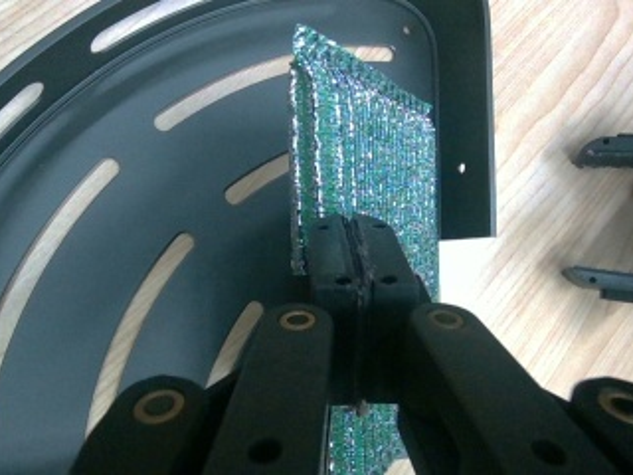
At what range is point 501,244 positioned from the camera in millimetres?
230

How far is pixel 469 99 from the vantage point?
0.191m

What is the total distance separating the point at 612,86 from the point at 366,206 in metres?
0.222

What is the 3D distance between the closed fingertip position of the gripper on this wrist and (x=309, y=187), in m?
0.023

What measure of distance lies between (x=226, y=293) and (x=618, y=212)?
0.783 feet

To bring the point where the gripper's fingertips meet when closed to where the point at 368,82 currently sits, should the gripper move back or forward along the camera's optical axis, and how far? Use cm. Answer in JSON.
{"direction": "forward", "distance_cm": 2.6}

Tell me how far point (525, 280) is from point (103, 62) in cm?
22.6

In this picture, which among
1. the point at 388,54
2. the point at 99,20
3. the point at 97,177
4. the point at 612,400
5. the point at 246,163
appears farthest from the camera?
the point at 388,54

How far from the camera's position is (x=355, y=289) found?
81mm

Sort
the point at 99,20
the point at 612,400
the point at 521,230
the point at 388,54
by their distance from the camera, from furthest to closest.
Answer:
the point at 521,230
the point at 388,54
the point at 99,20
the point at 612,400

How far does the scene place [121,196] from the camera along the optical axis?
164mm

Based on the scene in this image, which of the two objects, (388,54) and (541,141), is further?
(541,141)

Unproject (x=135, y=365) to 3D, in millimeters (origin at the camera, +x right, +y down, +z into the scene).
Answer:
(-70, 49, 164)

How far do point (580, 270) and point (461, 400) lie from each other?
201mm

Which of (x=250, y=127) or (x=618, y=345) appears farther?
(x=618, y=345)

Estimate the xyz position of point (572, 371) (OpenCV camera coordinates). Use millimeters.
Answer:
(144, 75, 243)

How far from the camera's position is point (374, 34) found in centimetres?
20.7

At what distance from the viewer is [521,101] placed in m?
0.240

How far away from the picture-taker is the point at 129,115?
0.166 meters

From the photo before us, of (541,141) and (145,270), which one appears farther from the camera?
(541,141)

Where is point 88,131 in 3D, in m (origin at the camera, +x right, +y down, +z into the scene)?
(-0.087, -0.040, 0.161)

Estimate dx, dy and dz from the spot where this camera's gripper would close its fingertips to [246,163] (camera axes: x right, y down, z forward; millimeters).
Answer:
(-37, -39, 69)

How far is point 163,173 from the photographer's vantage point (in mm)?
170

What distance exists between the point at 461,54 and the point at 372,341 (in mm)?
160

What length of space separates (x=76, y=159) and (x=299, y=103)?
9.7 cm

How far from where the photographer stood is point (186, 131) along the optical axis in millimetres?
174

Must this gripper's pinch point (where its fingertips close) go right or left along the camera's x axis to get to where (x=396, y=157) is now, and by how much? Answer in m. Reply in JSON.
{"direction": "right", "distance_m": 0.023}
